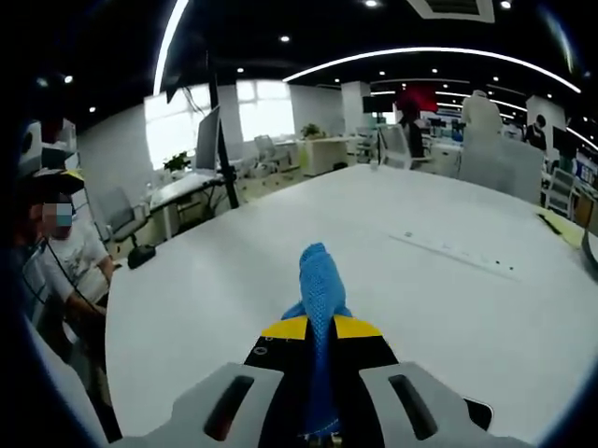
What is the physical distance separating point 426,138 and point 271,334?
2.955 meters

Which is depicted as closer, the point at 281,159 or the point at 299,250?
the point at 299,250

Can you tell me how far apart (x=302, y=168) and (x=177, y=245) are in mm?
3743

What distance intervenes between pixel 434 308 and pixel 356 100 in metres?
6.374

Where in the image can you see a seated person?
(65, 266)

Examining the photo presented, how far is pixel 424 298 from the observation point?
225 mm

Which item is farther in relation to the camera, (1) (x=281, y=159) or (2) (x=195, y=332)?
(1) (x=281, y=159)

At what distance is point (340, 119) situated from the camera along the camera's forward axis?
5981 mm

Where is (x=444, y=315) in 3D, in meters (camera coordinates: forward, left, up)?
(0.191, -0.169, -0.110)

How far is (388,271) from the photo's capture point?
28.4 centimetres

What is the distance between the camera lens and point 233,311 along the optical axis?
245 mm

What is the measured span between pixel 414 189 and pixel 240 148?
4695mm

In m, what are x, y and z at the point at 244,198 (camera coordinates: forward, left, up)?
(3.134, 1.114, 0.523)

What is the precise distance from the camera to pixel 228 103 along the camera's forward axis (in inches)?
148.22

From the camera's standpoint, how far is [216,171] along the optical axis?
0.571m

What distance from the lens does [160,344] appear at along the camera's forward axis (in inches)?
7.15

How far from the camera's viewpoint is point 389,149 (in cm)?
188.9

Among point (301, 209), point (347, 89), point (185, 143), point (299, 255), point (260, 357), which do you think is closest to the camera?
point (260, 357)
